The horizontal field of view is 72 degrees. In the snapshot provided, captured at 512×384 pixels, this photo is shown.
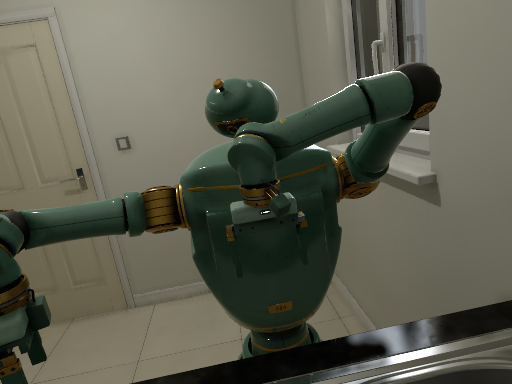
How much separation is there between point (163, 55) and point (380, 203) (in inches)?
64.00

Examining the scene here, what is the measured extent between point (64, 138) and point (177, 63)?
88.2 centimetres

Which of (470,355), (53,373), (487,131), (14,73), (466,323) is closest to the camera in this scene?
(470,355)

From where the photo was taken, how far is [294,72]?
2.37 m

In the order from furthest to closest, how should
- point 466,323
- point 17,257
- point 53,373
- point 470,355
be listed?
point 17,257, point 53,373, point 466,323, point 470,355

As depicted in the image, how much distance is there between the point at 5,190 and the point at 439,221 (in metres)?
2.55

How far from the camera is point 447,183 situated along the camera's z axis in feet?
3.39

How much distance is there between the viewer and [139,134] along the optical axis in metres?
2.34

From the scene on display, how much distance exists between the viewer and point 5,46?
2.13 meters

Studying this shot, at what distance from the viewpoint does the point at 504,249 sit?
2.815 feet

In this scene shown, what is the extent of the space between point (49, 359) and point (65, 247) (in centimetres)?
70.9

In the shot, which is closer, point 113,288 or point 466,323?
point 466,323

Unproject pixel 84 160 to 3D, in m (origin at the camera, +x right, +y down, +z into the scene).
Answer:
(-1.138, -0.209, 2.336)

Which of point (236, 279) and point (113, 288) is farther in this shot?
point (113, 288)

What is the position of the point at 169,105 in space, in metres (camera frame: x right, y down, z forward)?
(-0.570, -0.570, 2.318)

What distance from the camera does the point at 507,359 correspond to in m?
0.60

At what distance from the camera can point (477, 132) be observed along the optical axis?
877mm

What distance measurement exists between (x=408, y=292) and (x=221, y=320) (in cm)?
128.4

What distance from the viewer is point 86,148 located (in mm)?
2306

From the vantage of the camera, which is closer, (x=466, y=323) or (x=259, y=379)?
(x=259, y=379)

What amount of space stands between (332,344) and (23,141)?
2357 millimetres

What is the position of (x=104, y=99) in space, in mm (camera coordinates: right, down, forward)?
(-974, -594, 2262)

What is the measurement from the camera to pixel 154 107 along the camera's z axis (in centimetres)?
231.0
